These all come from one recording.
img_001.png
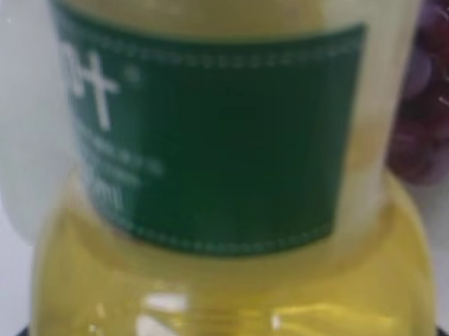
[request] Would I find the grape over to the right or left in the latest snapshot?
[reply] right
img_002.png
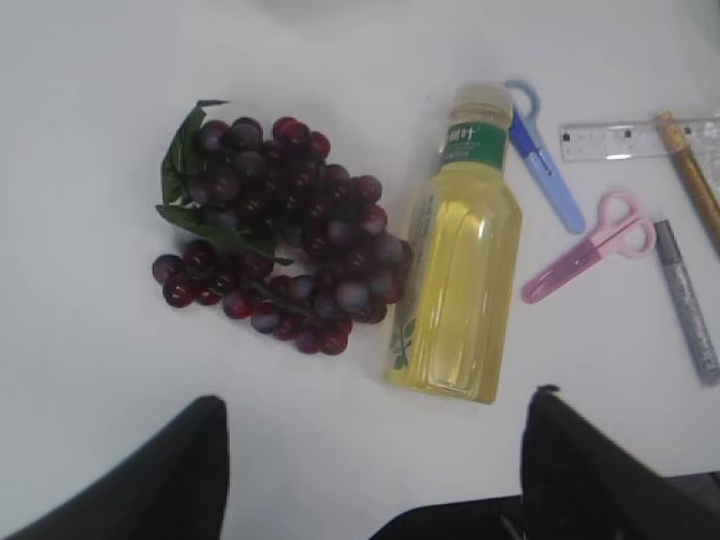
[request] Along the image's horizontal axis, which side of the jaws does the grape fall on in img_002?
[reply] left
